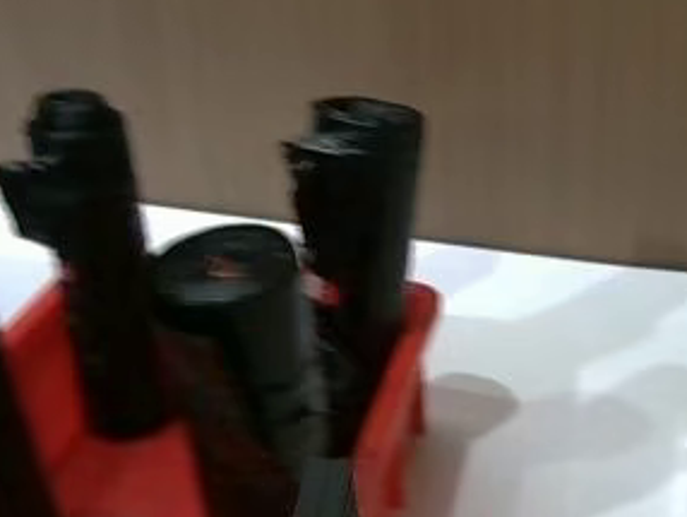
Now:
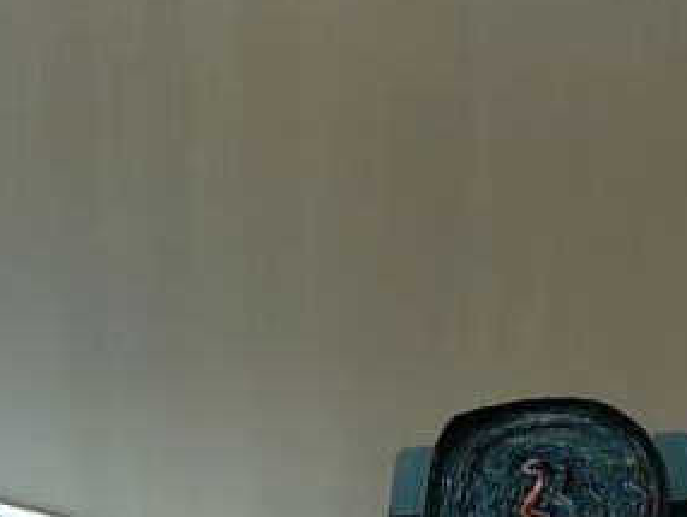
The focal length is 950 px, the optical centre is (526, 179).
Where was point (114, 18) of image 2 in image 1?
out of view
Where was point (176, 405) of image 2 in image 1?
[236, 69]
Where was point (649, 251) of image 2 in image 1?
out of view
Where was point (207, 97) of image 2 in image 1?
out of view
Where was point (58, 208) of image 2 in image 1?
out of view
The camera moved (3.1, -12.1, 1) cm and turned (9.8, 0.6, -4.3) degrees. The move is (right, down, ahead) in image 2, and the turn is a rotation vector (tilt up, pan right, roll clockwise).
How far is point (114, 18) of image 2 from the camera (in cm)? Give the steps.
Same point in image 1: out of view, so can't triangulate
Estimated depth: about 52.1 cm
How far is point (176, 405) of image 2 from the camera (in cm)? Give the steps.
Same point in image 1: (236, 69)
Lens distortion: small
Corrected for the turn = (236, 69) rotated by (-9.8, -0.6, 4.3) degrees = (230, 210)
Parallax in y = 210 - 405 = -195 px
Pixels from centre = 210 - 179 = 31 px
Depth = (focal length * move down - pixels from centre * move ahead) / parallax = (950 * (-12.1) - 31 * 1) / (-195) = (-11495 - 31) / (-195) = -11526 / (-195) = 59.1 cm
